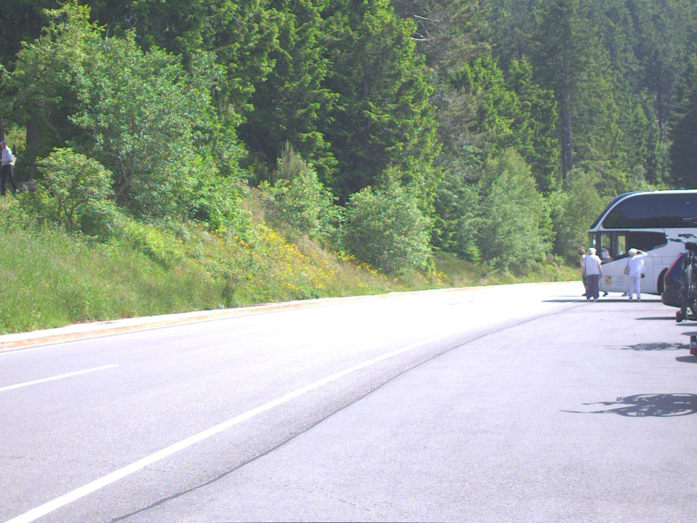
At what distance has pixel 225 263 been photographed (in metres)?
47.3

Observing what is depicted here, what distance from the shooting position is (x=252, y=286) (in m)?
46.9

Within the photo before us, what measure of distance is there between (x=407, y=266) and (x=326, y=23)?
1273cm

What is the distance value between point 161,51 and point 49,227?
16.1m

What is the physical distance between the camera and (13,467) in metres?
10.2

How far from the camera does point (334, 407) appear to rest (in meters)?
13.7

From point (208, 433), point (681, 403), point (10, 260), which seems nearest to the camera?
point (208, 433)

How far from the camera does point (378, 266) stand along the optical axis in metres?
64.2

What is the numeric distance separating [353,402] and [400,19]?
201 ft

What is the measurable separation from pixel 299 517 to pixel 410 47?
66979 mm

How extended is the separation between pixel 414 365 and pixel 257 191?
3900 cm

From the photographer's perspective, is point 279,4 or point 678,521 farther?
point 279,4

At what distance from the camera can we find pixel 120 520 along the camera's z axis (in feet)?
26.7

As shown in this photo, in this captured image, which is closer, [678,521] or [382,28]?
[678,521]

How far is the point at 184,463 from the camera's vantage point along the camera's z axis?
1032 centimetres

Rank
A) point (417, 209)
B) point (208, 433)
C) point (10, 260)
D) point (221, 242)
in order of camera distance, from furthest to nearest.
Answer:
point (417, 209)
point (221, 242)
point (10, 260)
point (208, 433)

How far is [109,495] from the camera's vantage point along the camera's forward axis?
8.97 m

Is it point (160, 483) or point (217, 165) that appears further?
point (217, 165)

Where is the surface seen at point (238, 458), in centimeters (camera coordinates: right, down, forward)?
(-77, 137, 1043)

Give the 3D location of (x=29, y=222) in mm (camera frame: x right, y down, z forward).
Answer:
(-8333, -1019, 38901)

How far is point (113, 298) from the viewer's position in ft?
118

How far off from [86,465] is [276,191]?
4955cm

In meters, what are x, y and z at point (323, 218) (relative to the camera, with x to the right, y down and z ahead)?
(-0.99, -1.70, 59.27)
